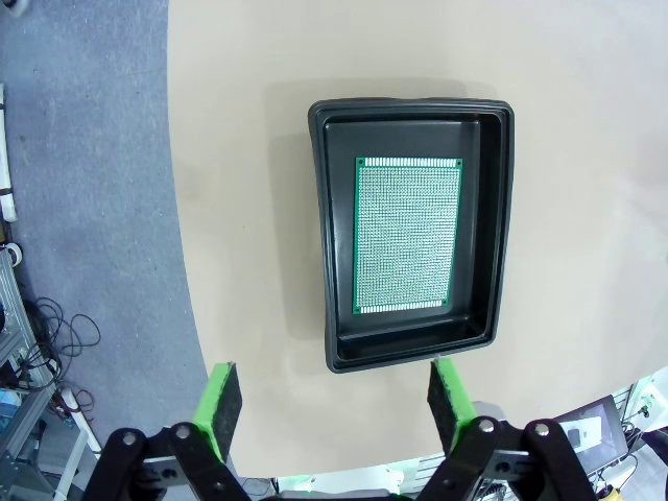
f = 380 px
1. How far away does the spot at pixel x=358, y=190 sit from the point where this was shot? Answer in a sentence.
The estimated depth of the spot at pixel x=358, y=190 from the camera is 10.0in.
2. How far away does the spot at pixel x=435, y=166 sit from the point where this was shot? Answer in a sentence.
The estimated depth of the spot at pixel x=435, y=166 from the camera is 10.1in.
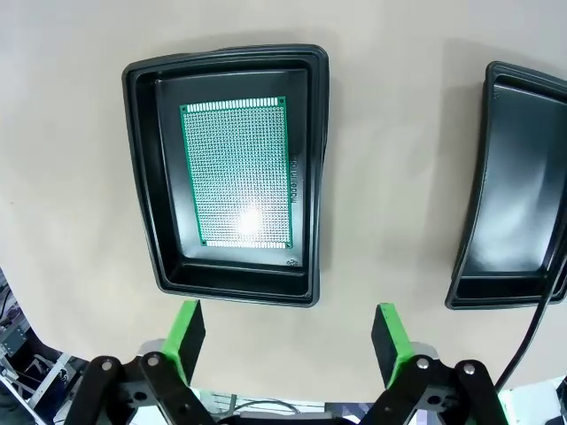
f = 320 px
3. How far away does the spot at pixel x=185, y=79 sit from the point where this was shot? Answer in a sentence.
The estimated depth of the spot at pixel x=185, y=79 from the camera is 8.3in.
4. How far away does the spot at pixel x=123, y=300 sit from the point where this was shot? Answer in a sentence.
The estimated depth of the spot at pixel x=123, y=300 from the camera is 12.7in.
